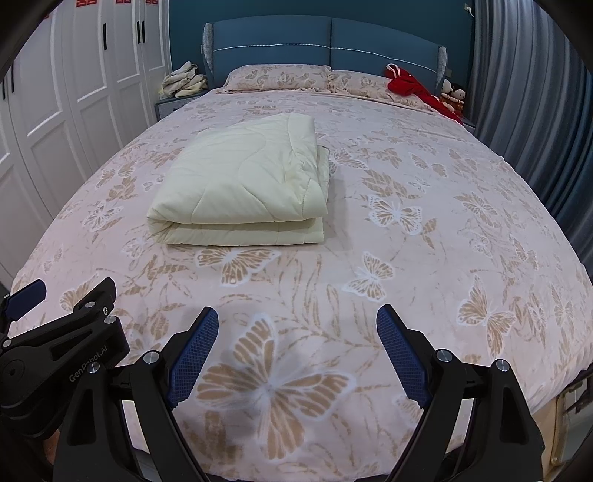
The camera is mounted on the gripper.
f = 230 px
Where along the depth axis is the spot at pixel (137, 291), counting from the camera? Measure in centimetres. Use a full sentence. From the viewpoint of this photo, the spot at pixel (137, 291) is 25.4 cm away.
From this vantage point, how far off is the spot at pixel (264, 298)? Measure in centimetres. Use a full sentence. Seen from the camera, the spot at pixel (264, 298) lies at a depth of 26.3 cm.
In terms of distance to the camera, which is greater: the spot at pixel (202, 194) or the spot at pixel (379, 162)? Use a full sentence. For the spot at pixel (202, 194) versus the spot at pixel (379, 162), the deeper object is the spot at pixel (379, 162).
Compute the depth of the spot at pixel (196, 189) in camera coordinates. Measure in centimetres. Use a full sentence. The distance from the camera to the spot at pixel (196, 189) comes out to 25.4 cm.
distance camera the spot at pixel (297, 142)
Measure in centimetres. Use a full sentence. The camera sees the spot at pixel (297, 142) at a depth of 31.3 cm.
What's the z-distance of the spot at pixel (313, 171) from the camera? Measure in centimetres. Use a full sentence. Looking through the camera, the spot at pixel (313, 171) is about 27.4 cm away.
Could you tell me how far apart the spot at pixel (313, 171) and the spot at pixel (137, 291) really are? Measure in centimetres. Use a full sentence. A string stretched from the spot at pixel (313, 171) to the spot at pixel (137, 291) would measure 28.3 cm.
